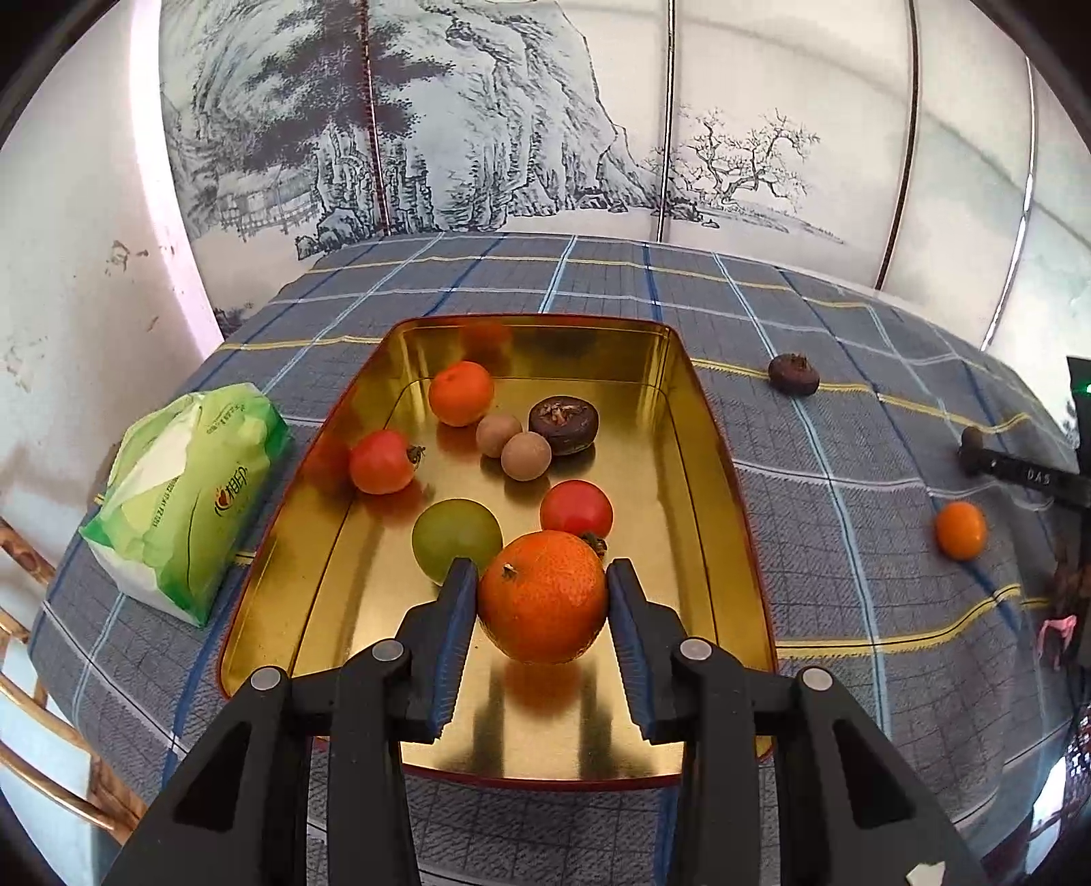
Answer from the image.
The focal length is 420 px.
If a sideways scanning beam hits the red tomato @ (577, 509) after the green tissue pack, is it travelling toward the right or left?
Options: right | left
Answer:
right
To push the green tissue pack away from the round brown fruit @ (524, 459), should I put my hand on the right or left side of the green tissue pack, as seen from the camera?
Options: left | right
Answer:
right
